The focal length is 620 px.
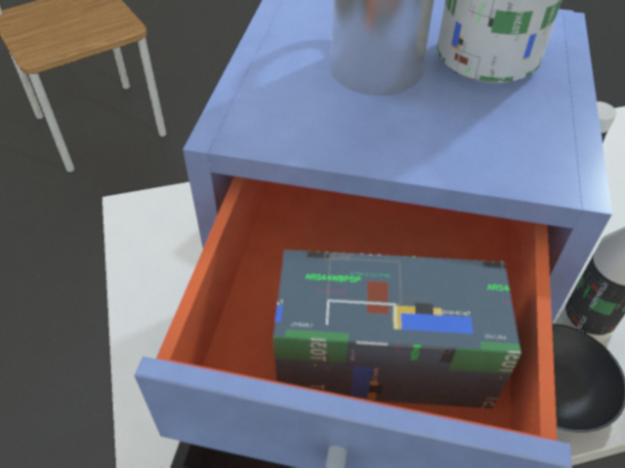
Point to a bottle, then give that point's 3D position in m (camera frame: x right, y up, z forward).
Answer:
(615, 275), at (0.346, -0.048, 0.713)

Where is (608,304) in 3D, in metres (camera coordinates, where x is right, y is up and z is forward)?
(0.355, -0.085, 0.747)

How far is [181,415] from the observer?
35.3cm

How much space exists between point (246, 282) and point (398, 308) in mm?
142

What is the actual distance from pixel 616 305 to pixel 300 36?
0.51m

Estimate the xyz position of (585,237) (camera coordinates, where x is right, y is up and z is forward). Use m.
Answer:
(0.173, -0.002, 0.396)

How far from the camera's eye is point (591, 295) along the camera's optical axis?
75.7cm

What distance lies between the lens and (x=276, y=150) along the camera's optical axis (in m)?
0.41

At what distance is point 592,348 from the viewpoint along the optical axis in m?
0.77

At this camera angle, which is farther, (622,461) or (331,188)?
(622,461)

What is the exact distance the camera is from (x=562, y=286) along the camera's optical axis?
17.11 inches

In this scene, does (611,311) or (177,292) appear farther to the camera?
(177,292)

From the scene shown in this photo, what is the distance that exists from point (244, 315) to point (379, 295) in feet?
0.39

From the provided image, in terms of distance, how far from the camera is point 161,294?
2.787 ft

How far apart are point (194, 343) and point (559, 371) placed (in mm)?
549

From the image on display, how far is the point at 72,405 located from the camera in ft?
5.58

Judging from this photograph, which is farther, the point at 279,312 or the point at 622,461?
the point at 622,461

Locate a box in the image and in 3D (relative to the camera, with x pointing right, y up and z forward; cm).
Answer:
(395, 328), at (4.8, -5.4, 35.5)

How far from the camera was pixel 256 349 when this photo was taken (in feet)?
1.40
